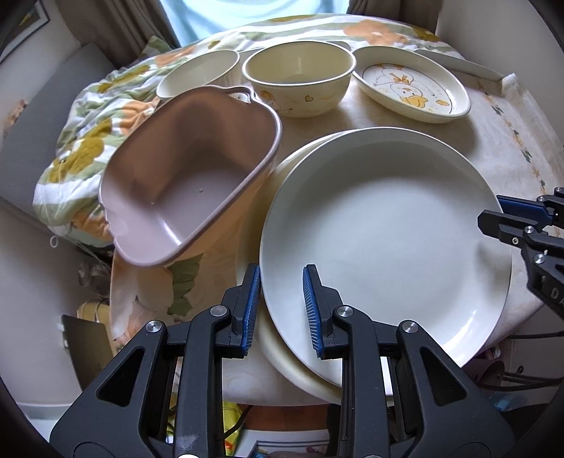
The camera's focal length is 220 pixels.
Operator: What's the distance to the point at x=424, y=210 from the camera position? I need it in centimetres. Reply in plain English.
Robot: Looking through the camera, the point at x=424, y=210 is about 12.0 centimetres away.
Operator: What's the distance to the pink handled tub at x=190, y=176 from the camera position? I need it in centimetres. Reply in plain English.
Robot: Looking through the camera, the pink handled tub at x=190, y=176 is about 21.3 centimetres away.
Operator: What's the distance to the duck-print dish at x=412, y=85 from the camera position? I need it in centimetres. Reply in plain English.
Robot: Looking through the camera, the duck-print dish at x=412, y=85 is about 22.5 centimetres away.
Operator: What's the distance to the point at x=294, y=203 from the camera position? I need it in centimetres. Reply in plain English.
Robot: Looking through the camera, the point at x=294, y=203 is about 12.3 centimetres away.
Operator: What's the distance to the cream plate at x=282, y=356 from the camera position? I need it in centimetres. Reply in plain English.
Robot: Looking through the camera, the cream plate at x=282, y=356 is about 8.9 centimetres away.
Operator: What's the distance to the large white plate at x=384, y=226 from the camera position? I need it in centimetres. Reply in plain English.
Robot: Looking through the camera, the large white plate at x=384, y=226 is about 12.4 centimetres away.
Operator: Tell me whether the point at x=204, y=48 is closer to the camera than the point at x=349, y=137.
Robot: No.
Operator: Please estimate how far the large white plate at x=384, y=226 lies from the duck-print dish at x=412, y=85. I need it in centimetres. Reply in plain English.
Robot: The straight-line distance between the large white plate at x=384, y=226 and the duck-print dish at x=412, y=85 is 25.6 centimetres.
